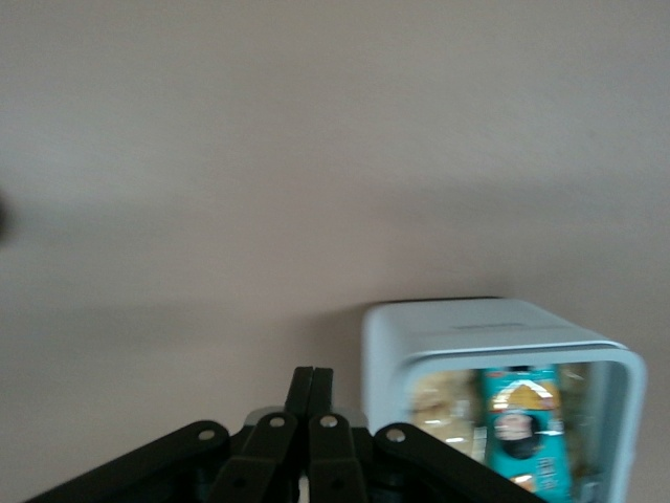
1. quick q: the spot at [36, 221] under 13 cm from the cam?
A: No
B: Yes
A: No
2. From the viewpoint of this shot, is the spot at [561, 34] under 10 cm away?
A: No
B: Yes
A: No
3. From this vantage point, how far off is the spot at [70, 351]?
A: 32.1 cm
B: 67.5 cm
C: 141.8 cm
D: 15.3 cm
A: 32.1 cm
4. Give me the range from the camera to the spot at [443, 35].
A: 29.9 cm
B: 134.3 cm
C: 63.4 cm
A: 29.9 cm
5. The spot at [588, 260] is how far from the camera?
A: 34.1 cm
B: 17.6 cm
A: 34.1 cm
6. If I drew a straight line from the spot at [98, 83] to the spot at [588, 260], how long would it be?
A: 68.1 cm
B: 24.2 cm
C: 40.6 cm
C: 40.6 cm
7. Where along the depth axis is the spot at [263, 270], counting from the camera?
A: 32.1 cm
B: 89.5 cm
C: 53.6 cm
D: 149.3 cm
A: 32.1 cm
